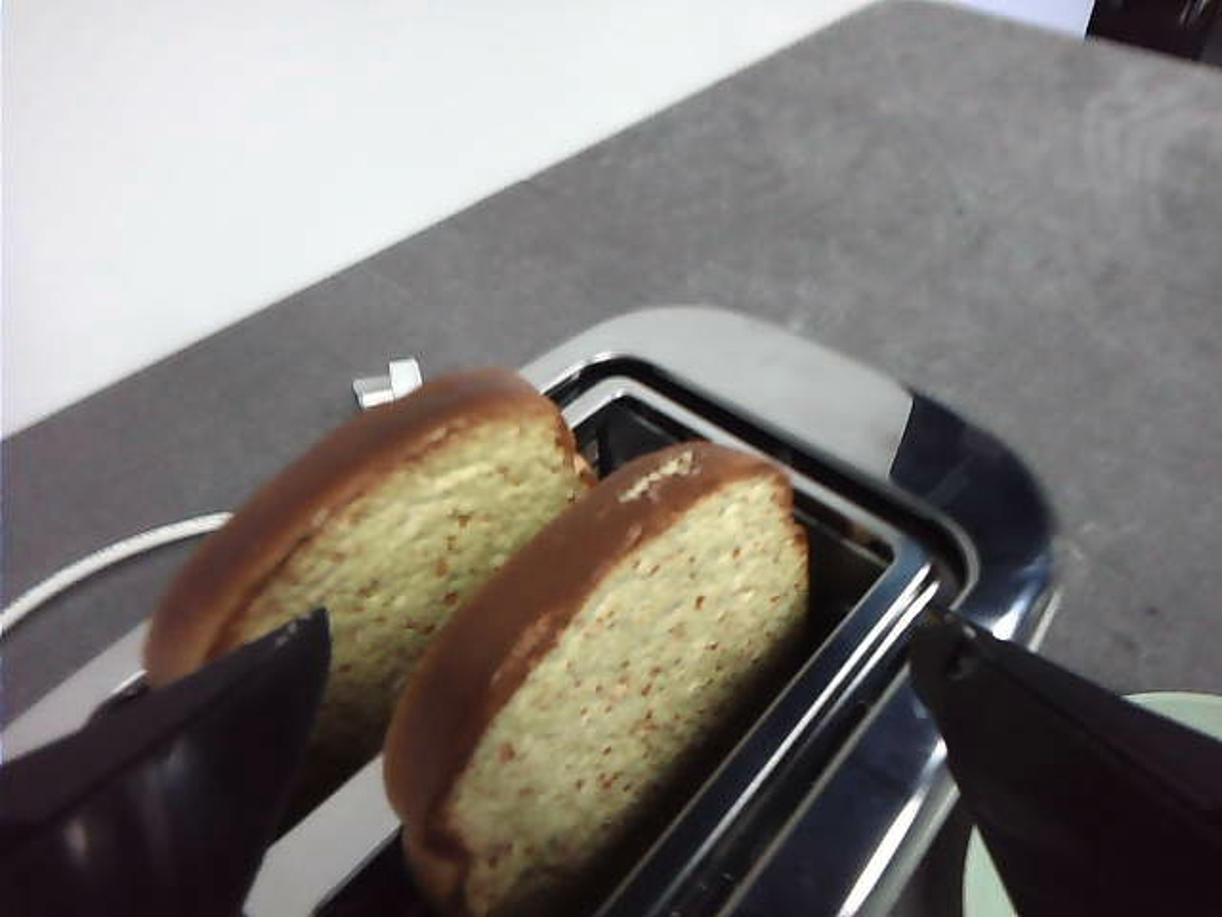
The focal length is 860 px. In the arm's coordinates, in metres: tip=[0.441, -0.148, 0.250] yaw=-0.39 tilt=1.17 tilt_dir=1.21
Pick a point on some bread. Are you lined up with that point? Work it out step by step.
Bread: pixel (554, 715)
Where the gripper would land if lowered vertically: (655, 837)
Offset right in the picture: about -0.015 m
Offset up in the picture: about 0.006 m
Picture right, in the arm's axes = (cos(yaw), sin(yaw)) = (cos(-0.39), sin(-0.39)) = (0.925, -0.380)
Picture up, in the arm's axes = (-sin(yaw), cos(yaw)) = (0.380, 0.925)
Move = offset right * picture right + offset up * picture up = -0.015 * (0.925, -0.380) + 0.006 * (0.380, 0.925) = (-0.012, 0.011) m
Target = tip + move = (0.441, -0.148) + (-0.012, 0.011) = (0.429, -0.137) m
Length of the move = sqrt((-0.012)^2 + 0.011^2) = 0.016 m
Lined up (within 0.02 m)? 0.016 < 0.02, so yes
